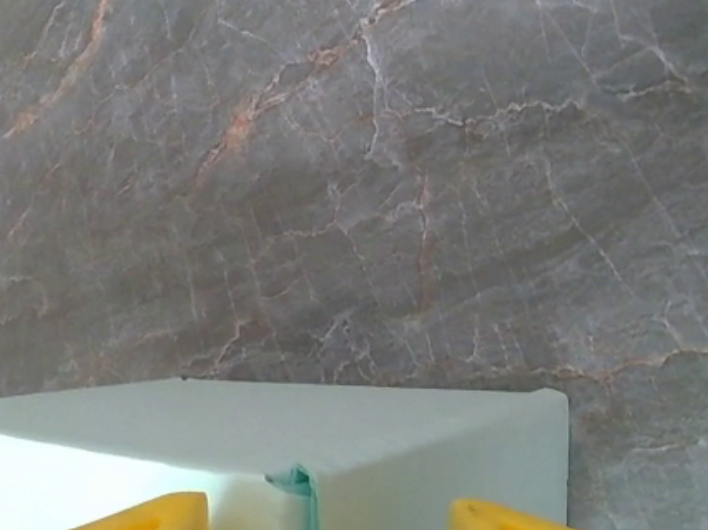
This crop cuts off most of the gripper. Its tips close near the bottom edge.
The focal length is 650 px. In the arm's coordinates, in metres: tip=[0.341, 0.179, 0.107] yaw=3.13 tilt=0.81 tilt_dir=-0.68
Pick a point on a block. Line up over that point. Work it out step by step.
Block: at (331, 484)
Going straight down, the gripper lands at: (335, 527)
Offset right in the image ≈ 0.000 m
Offset up in the image ≈ 0.006 m
Image right, in the arm's axes = (cos(yaw), sin(yaw)) = (cos(3.13), sin(3.13)) = (-1.000, 0.012)
Image up, in the arm's axes = (-sin(yaw), cos(yaw)) = (-0.012, -1.000)
Move = offset right × image right + offset up × image up = 0.000 × (-1.000, 0.012) + 0.006 × (-0.012, -1.000) = (0.000, -0.006) m
Goal = tip + move = (0.341, 0.179) + (0.000, -0.006) = (0.341, 0.173) m
Distance to move = √(0.000² + (-0.006)²) = 0.006 m
Lined up before moving (within 0.02 m)? 0.006 < 0.02, so yes
